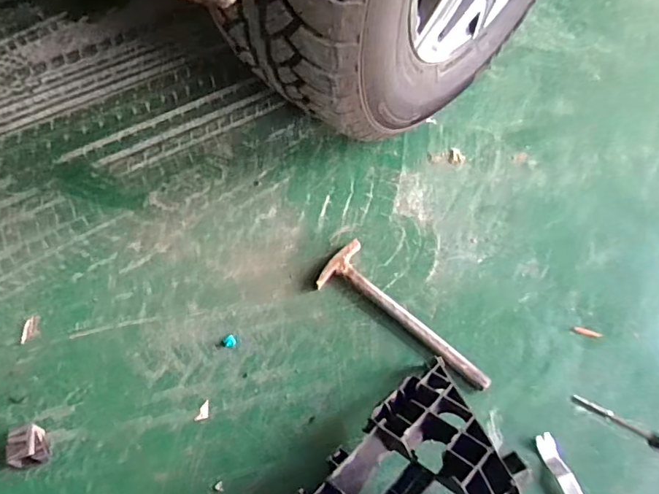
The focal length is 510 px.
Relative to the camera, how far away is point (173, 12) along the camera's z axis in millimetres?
1073

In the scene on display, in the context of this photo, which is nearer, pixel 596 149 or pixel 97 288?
pixel 97 288

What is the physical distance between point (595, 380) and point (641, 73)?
562 mm

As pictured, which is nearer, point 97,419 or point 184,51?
point 97,419

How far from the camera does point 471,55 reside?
883 mm

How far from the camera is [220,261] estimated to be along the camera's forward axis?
2.730 feet

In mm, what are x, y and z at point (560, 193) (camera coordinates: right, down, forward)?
(398, -89, 908)

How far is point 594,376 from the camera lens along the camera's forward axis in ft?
2.473

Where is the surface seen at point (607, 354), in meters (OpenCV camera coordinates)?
(0.415, 0.164, 0.769)

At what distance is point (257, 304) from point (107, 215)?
0.310 m

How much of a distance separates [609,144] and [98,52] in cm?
98.8

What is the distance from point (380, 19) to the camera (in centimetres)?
55.7

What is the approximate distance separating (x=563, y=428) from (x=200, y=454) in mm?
518

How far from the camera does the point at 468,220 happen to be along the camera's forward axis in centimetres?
88.2

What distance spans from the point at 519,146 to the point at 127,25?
80.9 centimetres

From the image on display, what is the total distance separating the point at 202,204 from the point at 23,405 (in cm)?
41.3

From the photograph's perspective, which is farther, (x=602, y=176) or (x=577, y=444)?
(x=602, y=176)

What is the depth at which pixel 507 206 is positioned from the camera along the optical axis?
2.947 ft

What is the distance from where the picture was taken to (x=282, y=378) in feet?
2.466

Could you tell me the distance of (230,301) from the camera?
802mm

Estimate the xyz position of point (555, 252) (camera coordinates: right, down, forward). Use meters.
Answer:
(0.374, 0.011, 0.863)

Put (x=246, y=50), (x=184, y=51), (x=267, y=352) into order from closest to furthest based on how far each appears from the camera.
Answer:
(x=246, y=50)
(x=267, y=352)
(x=184, y=51)

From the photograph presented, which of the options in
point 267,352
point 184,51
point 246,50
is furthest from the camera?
point 184,51
